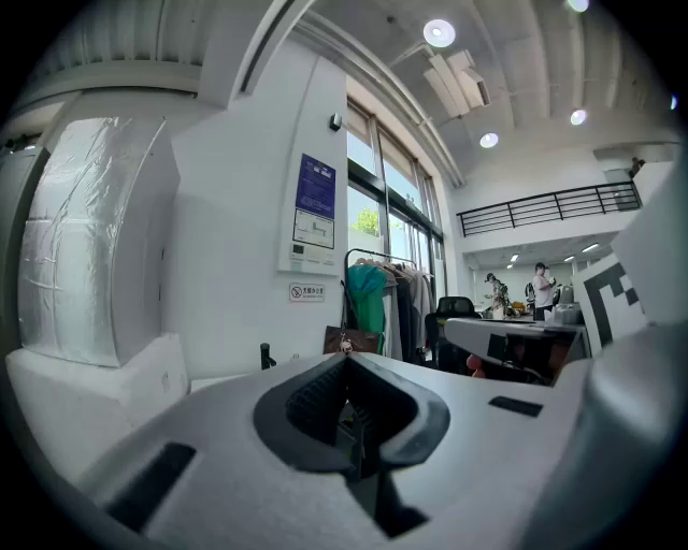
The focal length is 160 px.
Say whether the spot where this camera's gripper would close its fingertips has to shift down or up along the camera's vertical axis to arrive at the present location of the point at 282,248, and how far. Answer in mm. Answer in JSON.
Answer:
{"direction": "up", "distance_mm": 196}

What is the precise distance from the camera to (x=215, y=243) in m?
0.664

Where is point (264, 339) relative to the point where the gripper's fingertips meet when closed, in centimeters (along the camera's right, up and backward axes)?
(-42.9, -29.7, -66.8)

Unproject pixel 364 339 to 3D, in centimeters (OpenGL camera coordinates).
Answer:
(13.7, -43.6, -102.3)

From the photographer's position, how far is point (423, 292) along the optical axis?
137.2 centimetres

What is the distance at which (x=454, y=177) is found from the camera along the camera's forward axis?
14.152 ft

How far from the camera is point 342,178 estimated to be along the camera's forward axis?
1235mm

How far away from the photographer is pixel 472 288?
4630mm

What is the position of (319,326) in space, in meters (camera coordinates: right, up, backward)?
(-0.158, -0.336, -1.016)

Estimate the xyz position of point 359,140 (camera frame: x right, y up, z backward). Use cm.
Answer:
(24.9, 218.0, -218.6)

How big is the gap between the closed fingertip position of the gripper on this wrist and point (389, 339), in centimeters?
104.0

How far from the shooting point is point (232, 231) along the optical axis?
0.722 m

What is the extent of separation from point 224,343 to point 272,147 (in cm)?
121.1

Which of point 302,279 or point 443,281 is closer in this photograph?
point 302,279

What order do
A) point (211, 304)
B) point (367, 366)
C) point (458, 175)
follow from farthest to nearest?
point (458, 175) → point (211, 304) → point (367, 366)

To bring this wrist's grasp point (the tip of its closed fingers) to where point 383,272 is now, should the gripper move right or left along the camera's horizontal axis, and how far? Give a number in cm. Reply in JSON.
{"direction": "right", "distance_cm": 27.7}

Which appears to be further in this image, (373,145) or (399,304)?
(373,145)

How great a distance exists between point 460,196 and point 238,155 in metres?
6.294

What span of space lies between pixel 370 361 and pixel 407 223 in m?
3.007

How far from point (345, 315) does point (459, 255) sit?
4454 mm

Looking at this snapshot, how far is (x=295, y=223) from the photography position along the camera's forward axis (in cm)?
92.9

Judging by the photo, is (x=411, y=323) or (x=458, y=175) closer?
(x=411, y=323)

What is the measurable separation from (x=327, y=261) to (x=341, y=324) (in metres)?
0.451

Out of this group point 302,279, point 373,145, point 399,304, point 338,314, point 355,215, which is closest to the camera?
point 302,279

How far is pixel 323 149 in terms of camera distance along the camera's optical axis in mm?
1126

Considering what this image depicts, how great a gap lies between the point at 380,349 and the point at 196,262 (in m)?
1.176

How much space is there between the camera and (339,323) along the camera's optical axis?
43.42 inches
